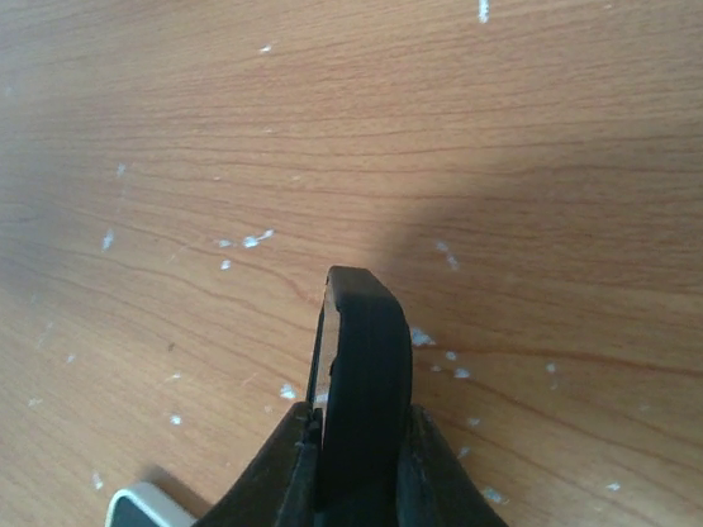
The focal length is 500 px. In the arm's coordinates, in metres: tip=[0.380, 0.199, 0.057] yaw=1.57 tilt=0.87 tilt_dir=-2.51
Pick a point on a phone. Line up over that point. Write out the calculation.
Phone: at (145, 521)
Spot straight below the gripper: (464, 399)
Error right in the image ≈ -0.133 m
Error up in the image ≈ -0.054 m
Image right, in the arm's axes = (cos(yaw), sin(yaw)) = (cos(1.57), sin(1.57)) = (0.001, 1.000)
Image up, in the arm's axes = (-sin(yaw), cos(yaw)) = (-1.000, 0.001)
Move = error right × image right + error up × image up = -0.133 × (0.001, 1.000) + (-0.054) × (-1.000, 0.001) = (0.054, -0.133) m
New position = tip + move = (0.380, 0.199) + (0.054, -0.133) = (0.434, 0.066) m
Length of the move = √(0.054² + (-0.133)²) = 0.144 m
Lined up before the move (within 0.02 m)? 0.144 ≥ 0.02, so no
